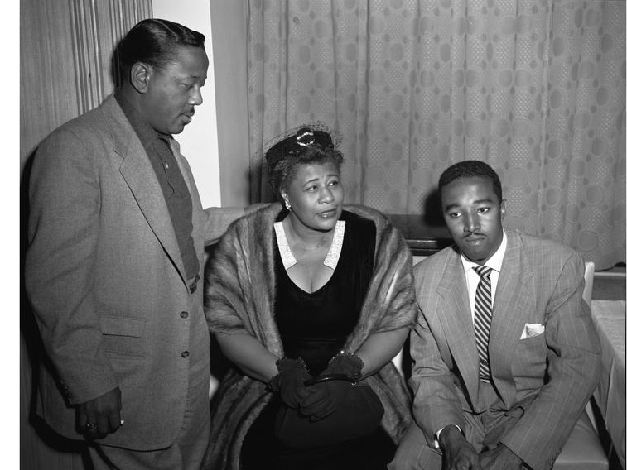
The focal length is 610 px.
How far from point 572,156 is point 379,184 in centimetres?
102

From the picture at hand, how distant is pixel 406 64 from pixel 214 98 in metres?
1.26

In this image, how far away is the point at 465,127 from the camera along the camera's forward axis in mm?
3300

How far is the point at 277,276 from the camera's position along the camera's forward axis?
192 cm

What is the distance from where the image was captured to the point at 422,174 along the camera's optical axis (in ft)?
11.1

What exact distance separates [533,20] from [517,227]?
3.56ft

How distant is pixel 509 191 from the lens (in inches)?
129

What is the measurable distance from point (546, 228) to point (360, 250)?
5.64 ft

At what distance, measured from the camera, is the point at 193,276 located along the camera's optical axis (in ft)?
5.90

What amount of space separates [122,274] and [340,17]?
7.33 ft

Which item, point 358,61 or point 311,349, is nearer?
point 311,349

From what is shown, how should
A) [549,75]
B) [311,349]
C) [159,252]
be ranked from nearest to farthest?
1. [159,252]
2. [311,349]
3. [549,75]

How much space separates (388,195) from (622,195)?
121cm

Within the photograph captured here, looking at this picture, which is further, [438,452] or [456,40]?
[456,40]

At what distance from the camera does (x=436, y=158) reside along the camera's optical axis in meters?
3.35

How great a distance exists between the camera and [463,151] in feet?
10.9

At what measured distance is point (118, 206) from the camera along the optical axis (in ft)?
5.08

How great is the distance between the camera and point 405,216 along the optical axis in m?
3.34

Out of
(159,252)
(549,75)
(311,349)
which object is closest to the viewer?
(159,252)

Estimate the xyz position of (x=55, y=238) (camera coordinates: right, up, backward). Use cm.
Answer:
(-58, -1, -140)

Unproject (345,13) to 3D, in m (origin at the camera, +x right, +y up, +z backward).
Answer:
(0.17, 1.19, -3.30)

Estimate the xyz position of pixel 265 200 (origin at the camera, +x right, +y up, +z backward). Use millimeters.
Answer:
(-228, 164, -2930)

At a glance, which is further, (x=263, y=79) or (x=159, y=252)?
(x=263, y=79)
